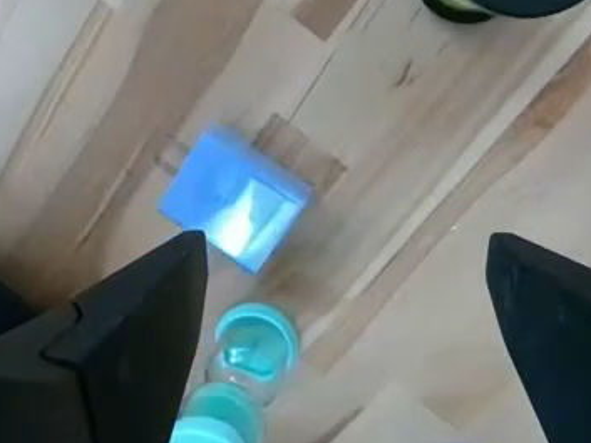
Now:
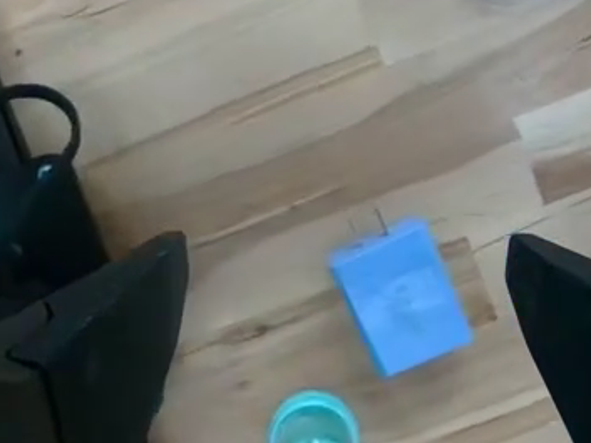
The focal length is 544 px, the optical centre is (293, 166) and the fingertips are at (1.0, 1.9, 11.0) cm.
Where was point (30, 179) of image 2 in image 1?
out of view
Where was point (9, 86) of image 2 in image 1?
out of view
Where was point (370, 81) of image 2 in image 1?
[111, 35]
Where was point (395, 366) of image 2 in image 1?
[257, 264]
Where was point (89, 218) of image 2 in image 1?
out of view
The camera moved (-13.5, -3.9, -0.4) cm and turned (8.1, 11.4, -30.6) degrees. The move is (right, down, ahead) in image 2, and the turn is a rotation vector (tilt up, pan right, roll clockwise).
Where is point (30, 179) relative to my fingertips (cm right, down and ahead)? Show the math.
Same point in image 1: out of view, so can't triangulate
Depth ≈ 23.0 cm
Right of the camera = (x - centre x) * depth / focal length = (30 - 293) * 23.0 / 544 = -11.1 cm
Down from the camera = (y - centre y) * depth / focal length = (179 - 166) * 23.0 / 544 = 0.5 cm
From the fingertips = (right, down, depth) - fingertips = (-11.1, 0.5, 23.0) - (1.0, 1.9, 11.0) = (-12.1, -1.4, 12.0) cm
Between the fingers? no
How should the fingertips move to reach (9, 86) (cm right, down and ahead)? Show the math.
Same point in image 1: out of view, so can't triangulate
Depth ≈ 24.6 cm
Right of the camera ≈ -13.0 cm
Down from the camera ≈ -3.7 cm
From the fingertips = (right, down, depth) - fingertips = (-13.0, -3.7, 24.6) - (1.0, 1.9, 11.0) = (-14.0, -5.6, 13.6) cm
Between the fingers? no
